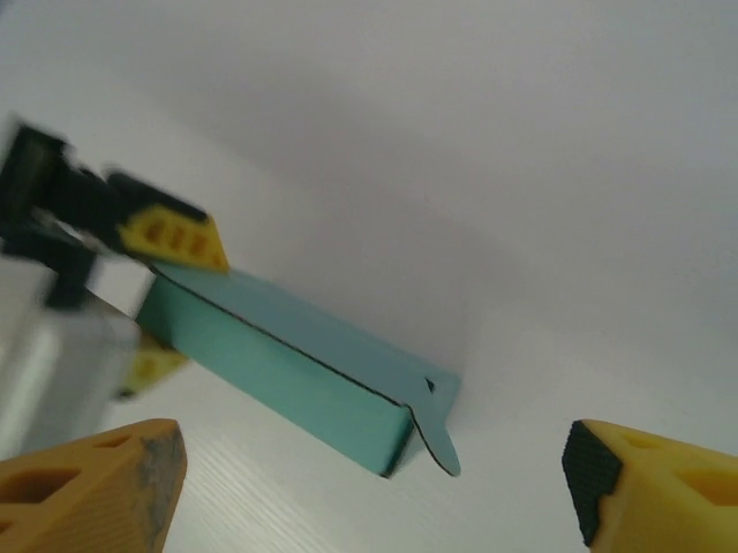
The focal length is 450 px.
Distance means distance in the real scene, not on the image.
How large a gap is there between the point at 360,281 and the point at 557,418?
0.148 m

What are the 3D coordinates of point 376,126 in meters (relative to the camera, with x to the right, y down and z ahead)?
(0.004, -0.114, 0.343)

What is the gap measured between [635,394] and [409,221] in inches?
6.76

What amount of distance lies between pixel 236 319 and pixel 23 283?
0.263 feet

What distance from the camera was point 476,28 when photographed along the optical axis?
0.343 metres

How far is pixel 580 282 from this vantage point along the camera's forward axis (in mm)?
272

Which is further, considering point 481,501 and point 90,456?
point 481,501

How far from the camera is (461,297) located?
0.948ft

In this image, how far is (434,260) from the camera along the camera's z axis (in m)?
0.301

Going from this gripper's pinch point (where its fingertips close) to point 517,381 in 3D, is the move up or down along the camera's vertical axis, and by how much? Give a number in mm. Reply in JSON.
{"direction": "down", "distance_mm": 27}

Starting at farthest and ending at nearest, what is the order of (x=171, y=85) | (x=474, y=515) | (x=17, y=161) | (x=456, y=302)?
1. (x=171, y=85)
2. (x=456, y=302)
3. (x=474, y=515)
4. (x=17, y=161)

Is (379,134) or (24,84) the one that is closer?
(379,134)

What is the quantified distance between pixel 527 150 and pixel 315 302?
179mm

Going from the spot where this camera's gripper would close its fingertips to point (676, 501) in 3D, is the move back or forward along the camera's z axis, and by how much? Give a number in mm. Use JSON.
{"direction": "back", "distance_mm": 32}

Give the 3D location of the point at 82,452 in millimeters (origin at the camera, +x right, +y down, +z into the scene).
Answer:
(-50, 30, 76)

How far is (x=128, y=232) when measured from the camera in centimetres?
19.0

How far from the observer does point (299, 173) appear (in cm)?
34.9

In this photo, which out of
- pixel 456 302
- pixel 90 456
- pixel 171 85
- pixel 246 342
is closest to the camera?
pixel 90 456

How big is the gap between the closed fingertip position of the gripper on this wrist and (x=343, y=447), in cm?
9.8

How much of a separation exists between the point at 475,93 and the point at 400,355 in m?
0.197

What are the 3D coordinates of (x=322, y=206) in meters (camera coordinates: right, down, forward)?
(-0.037, -0.051, 0.335)

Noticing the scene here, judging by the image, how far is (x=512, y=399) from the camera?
264 mm

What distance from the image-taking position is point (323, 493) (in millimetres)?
277

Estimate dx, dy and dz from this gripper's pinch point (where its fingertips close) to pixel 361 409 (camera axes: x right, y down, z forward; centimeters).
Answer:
(-0.5, 1.8, 8.8)

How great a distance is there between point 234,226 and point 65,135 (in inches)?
9.10

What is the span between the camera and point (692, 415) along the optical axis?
23.8 centimetres

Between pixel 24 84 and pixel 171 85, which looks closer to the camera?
pixel 171 85
